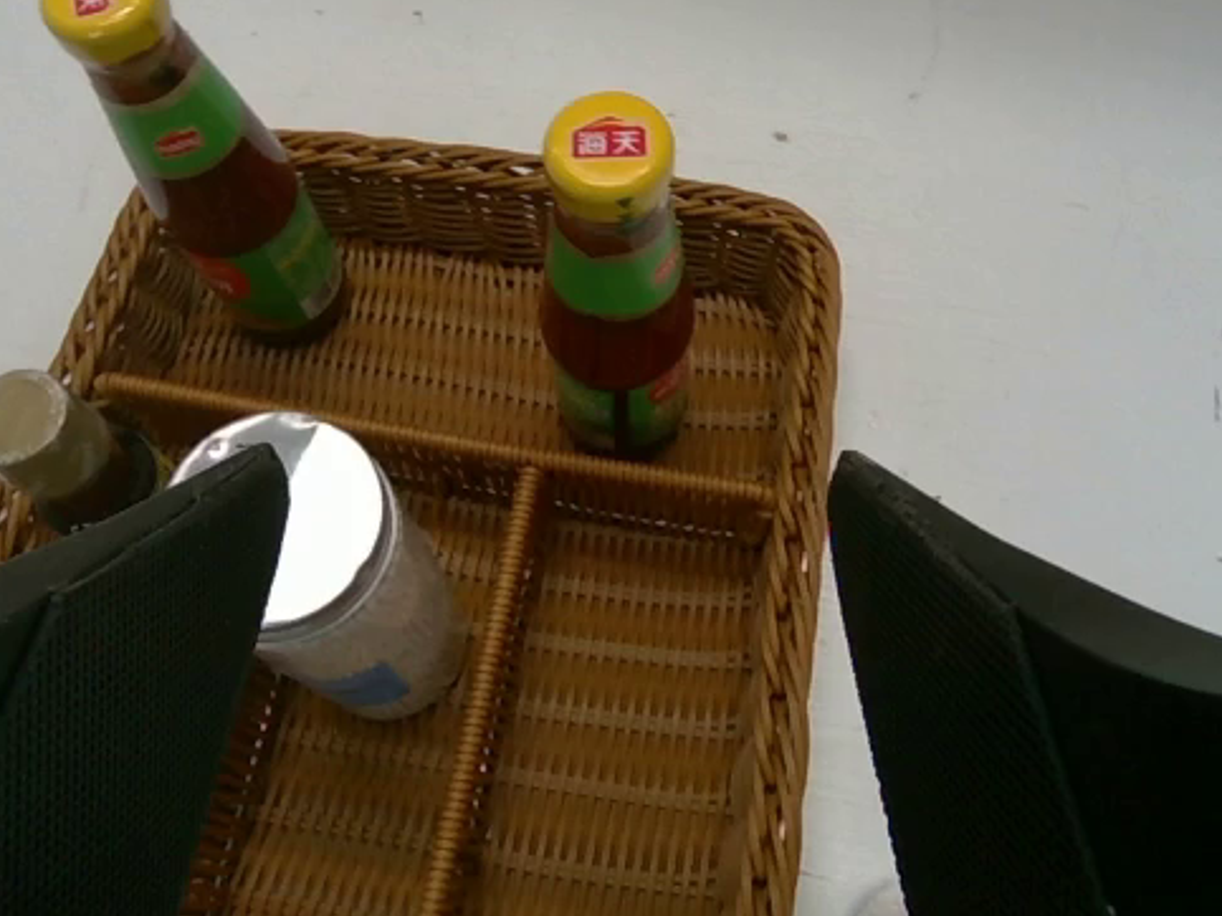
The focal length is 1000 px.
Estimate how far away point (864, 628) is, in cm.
12.9
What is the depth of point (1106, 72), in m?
0.502
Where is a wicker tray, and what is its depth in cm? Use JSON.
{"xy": [598, 798], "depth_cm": 35.2}
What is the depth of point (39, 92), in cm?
51.7
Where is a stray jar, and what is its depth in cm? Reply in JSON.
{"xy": [621, 309], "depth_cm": 29.3}
